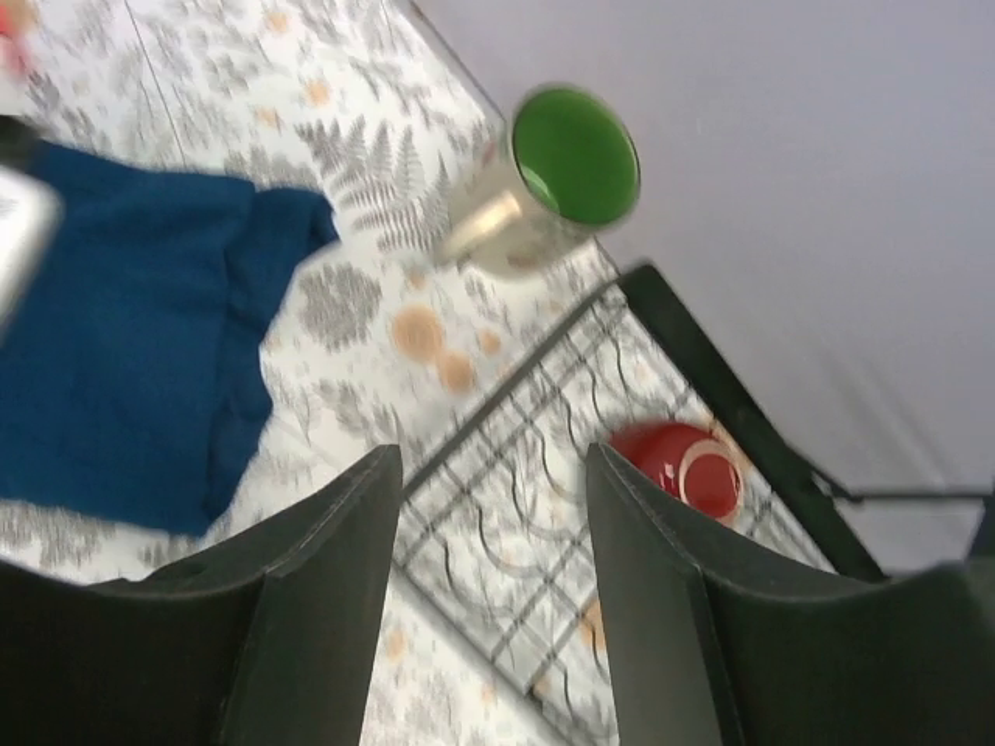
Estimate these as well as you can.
### So is the blue cloth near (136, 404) left of the fingers, or right of them?
left

### Would the gripper still be short of the blue cloth after advancing 0.09m in the direction it points? (yes/no)
yes

